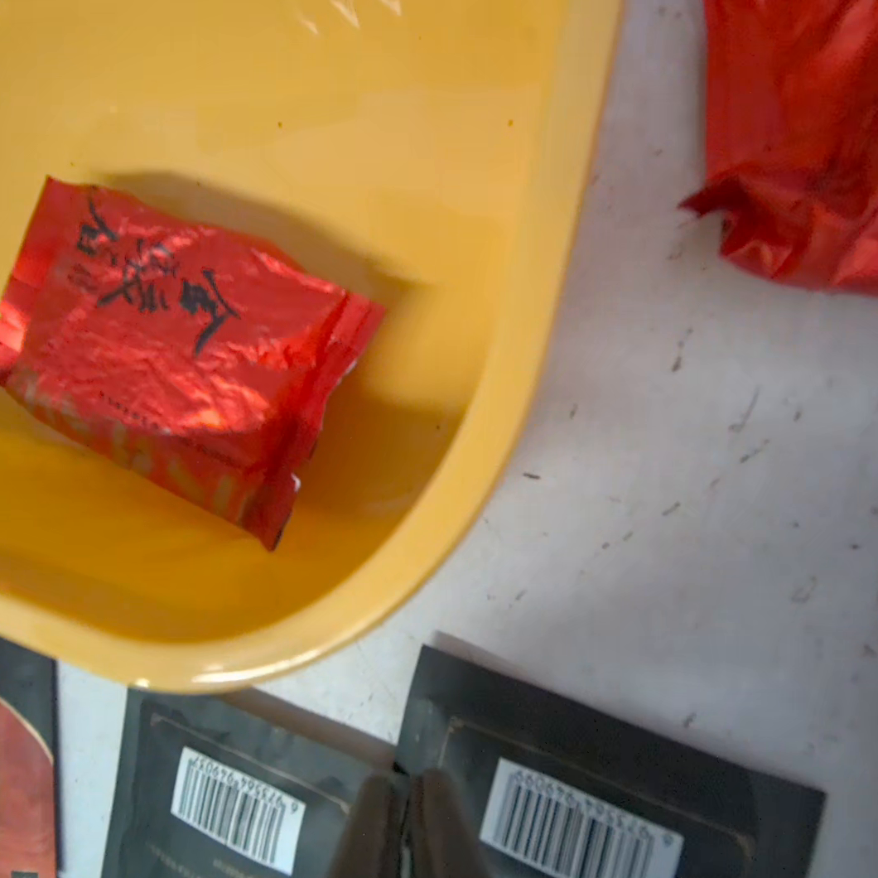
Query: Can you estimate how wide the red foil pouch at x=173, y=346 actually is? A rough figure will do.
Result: Around 5 cm
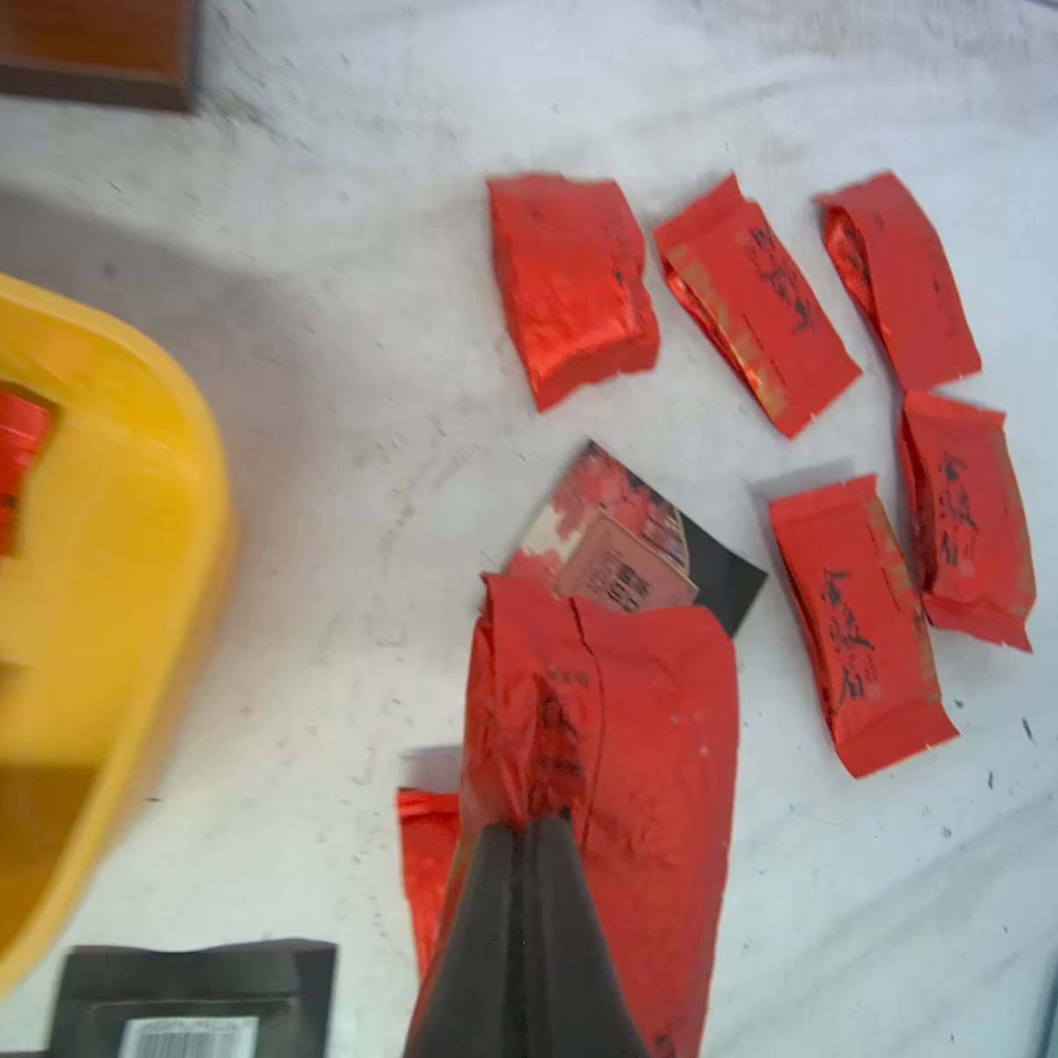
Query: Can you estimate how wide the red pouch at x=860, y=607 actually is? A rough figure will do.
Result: Around 5 cm
